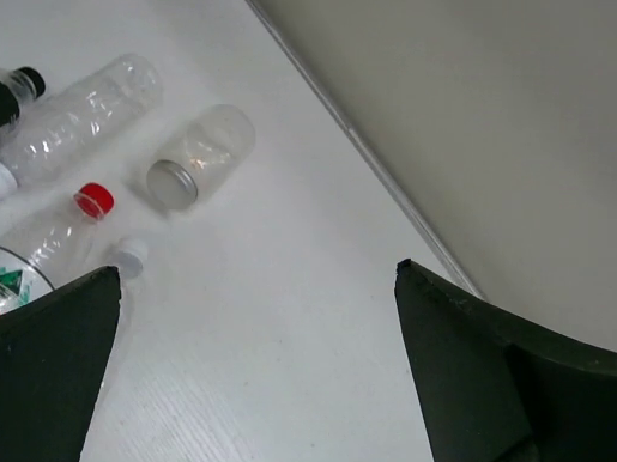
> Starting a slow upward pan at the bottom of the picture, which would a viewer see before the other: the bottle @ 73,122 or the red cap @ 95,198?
the red cap
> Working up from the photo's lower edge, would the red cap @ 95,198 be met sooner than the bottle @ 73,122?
yes
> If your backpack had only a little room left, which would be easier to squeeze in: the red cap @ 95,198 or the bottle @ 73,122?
the red cap
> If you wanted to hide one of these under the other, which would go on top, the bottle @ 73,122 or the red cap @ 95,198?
the bottle
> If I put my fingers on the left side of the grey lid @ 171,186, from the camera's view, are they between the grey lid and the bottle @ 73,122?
yes
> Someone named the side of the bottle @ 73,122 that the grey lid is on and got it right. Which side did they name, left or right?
right
